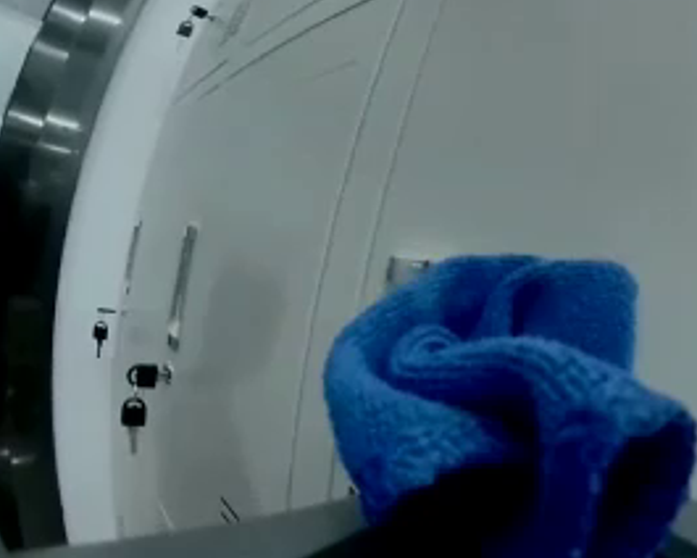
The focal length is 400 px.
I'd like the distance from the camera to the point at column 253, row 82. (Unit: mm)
336
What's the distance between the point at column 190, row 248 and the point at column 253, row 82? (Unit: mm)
148
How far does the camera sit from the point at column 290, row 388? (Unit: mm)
203
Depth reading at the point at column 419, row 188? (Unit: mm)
151
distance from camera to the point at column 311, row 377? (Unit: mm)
190
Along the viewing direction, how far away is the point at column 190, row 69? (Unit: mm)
602
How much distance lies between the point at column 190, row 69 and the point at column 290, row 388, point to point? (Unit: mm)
582
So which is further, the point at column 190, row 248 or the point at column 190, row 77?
point at column 190, row 77
